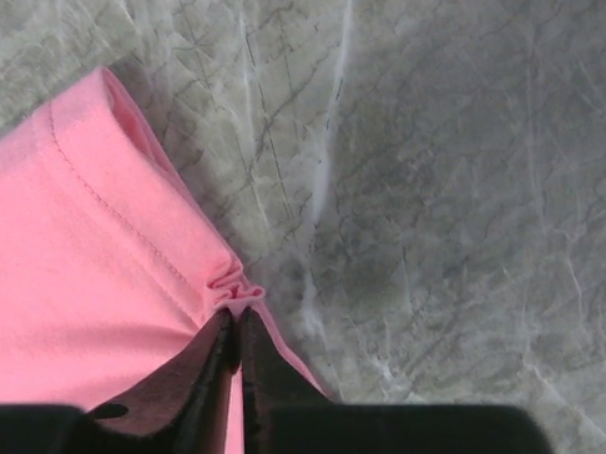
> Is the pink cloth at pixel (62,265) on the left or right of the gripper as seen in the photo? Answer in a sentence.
Relative to the gripper, the pink cloth at pixel (62,265) is on the left.
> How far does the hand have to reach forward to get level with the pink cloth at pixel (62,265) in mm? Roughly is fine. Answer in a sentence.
The forward distance from the fingertips along the gripper's pointing direction to the pink cloth at pixel (62,265) is 15 mm.
